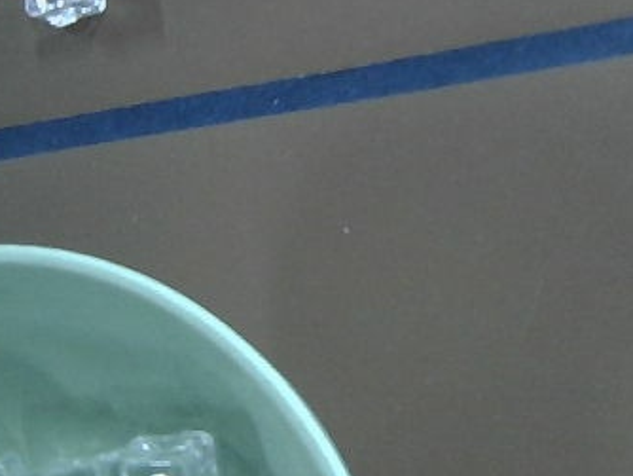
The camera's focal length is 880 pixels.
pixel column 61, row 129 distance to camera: 26.6 cm
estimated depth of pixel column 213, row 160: 25.4 cm
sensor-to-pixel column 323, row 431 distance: 24.4 cm
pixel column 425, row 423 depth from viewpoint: 23.8 cm
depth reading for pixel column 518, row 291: 23.3 cm
